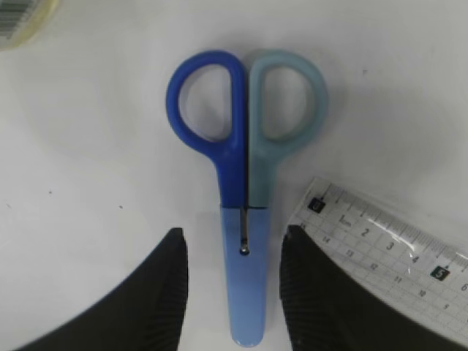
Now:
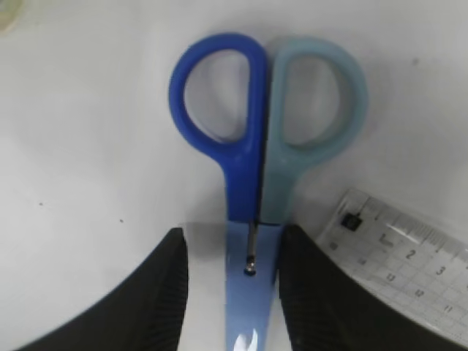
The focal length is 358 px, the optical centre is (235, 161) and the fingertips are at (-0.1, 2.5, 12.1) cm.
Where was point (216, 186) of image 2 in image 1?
[208, 178]
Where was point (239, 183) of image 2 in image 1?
[229, 175]
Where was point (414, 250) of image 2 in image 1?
[368, 229]
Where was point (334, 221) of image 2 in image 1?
[302, 204]
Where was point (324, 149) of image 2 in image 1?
[295, 142]
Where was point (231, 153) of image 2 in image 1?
[220, 149]
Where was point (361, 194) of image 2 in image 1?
[324, 182]
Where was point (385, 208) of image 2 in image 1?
[344, 193]
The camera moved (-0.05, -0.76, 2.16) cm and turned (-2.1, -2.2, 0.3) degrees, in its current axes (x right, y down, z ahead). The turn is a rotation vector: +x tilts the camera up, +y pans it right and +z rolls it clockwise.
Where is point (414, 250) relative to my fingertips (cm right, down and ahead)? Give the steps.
In image 1: (368, 229)
Lens distortion: small
Corrected for the turn = (368, 229) rotated by (2.1, 2.2, -0.3) degrees = (383, 216)
Shift in y = 216 - 250 = -34 px
Pixels from centre = 216 - 161 = 55 px
Depth = (focal length × move down - pixels from centre × move ahead) / shift = (358 × (-0.76) - 55 × 2.16) / (-34) = (-272.08 - 118.8) / (-34) = -390.88 / (-34) = 11.5 cm
Right of the camera = (x - centre x) × depth / focal length = (414 - 235) × 11.5 / 358 = 5.8 cm
Down from the camera = (y - centre y) × depth / focal length = (250 - 161) × 11.5 / 358 = 2.9 cm
From the fingertips = (right, down, depth) - fingertips = (5.8, 2.9, 11.5) - (-0.1, 2.5, 12.1) = (5.9, 0.4, -0.6) cm
Would the fingertips close on that exact spot? no
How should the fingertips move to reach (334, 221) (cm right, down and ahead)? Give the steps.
In image 1: (302, 204)
Lens distortion: small
Corrected for the turn = (302, 204) rotated by (2.1, 2.2, -0.3) degrees = (316, 191)
Shift in y = 191 - 221 = -30 px
Pixels from centre = 191 - 161 = 30 px
Depth = (focal length × move down - pixels from centre × move ahead) / shift = (358 × (-0.76) - 30 × 2.16) / (-30) = (-272.08 - 64.8) / (-30) = -336.88 / (-30) = 11.2 cm
Right of the camera = (x - centre x) × depth / focal length = (334 - 235) × 11.2 / 358 = 3.1 cm
Down from the camera = (y - centre y) × depth / focal length = (221 - 161) × 11.2 / 358 = 1.9 cm
From the fingertips = (right, down, depth) - fingertips = (3.1, 1.9, 11.2) - (-0.1, 2.5, 12.1) = (3.2, -0.6, -0.9) cm
Would the fingertips close on that exact spot? maybe
